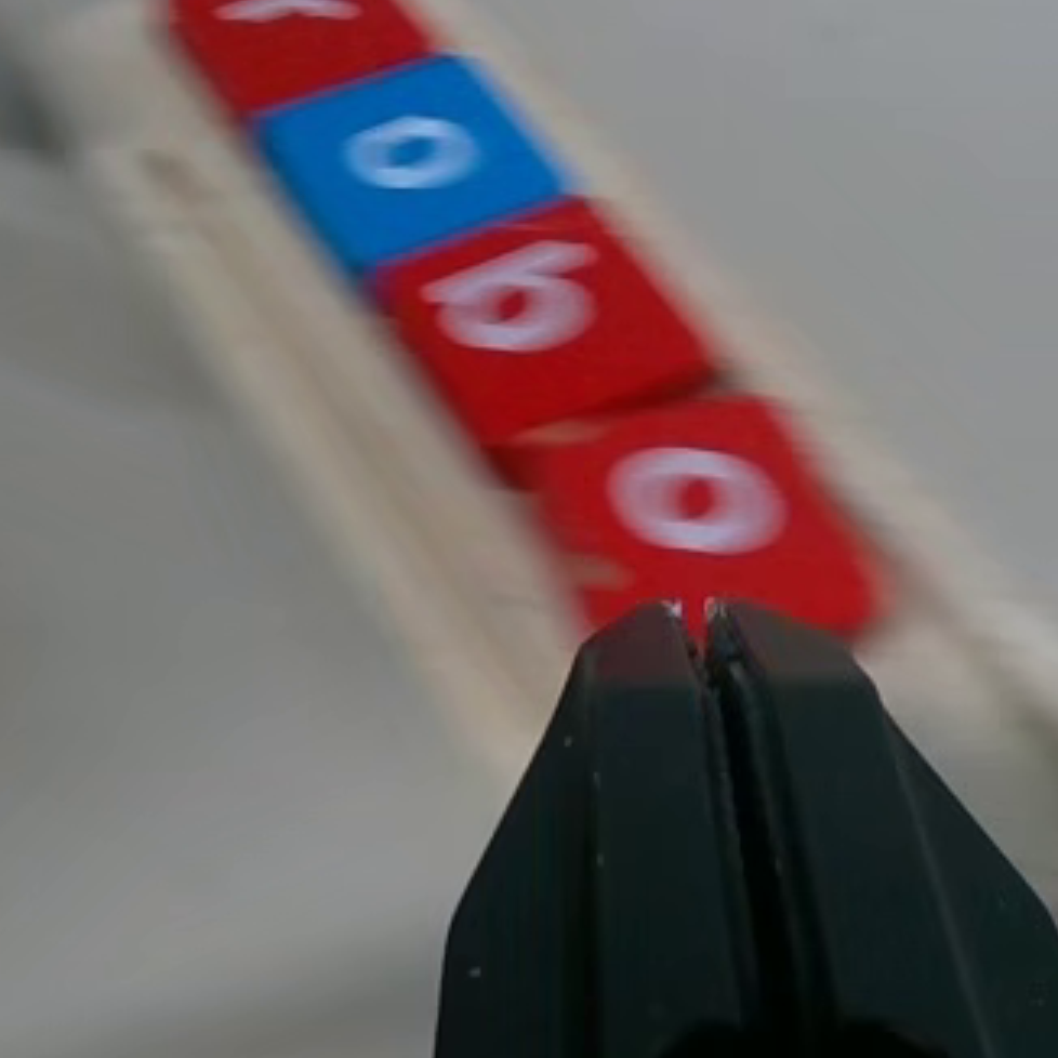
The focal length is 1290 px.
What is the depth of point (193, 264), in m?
0.155
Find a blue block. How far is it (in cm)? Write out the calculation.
Position in the image: (407, 157)
Edge pixels: (296, 202), (510, 116)
Apparent size = sqrt((510 - 296)^2 + (202 - 116)^2) = 231 px
Physical size: about 2.8 cm
Distance = focal length * physical size / apparent size = 1290 * 2.8 / 231 = 15.6 cm
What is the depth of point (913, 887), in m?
0.066
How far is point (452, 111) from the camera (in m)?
0.157
